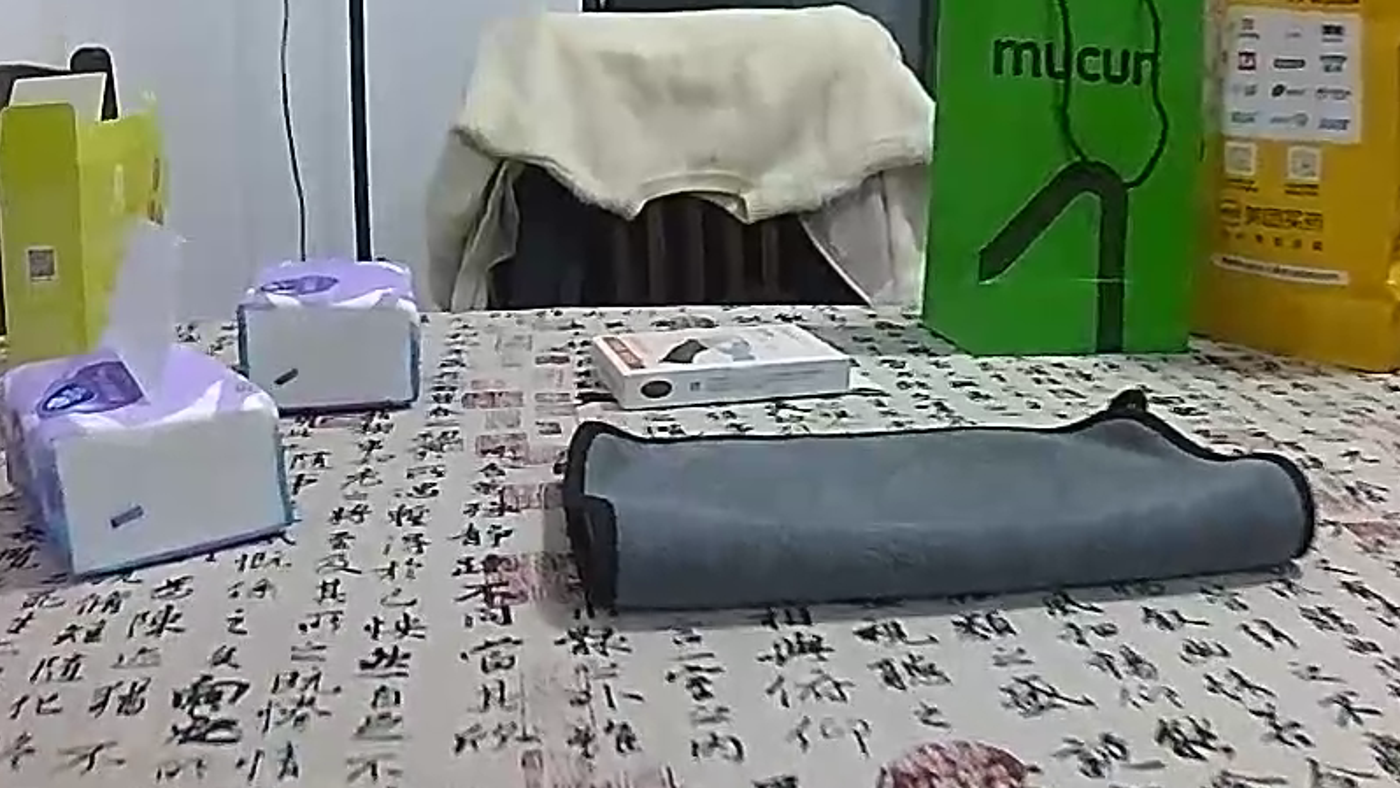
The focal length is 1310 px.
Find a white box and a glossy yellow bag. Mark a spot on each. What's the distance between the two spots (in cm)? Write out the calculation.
White box: pixel (328, 337), depth ≈ 68.7 cm
Glossy yellow bag: pixel (1321, 164), depth ≈ 80.8 cm
Offset across the image ≈ 65.1 cm
Depth offset = 80.8 - 68.7 = 12.1 cm
Straight-line distance = sqrt(offset across the image^2 + depth offset^2) = sqrt(65.1^2 + 12.1^2) = 66.2 cm
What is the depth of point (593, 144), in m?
1.59
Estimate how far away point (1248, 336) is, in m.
0.89
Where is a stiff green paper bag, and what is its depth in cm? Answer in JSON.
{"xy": [1069, 69], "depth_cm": 79.3}
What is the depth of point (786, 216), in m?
1.66
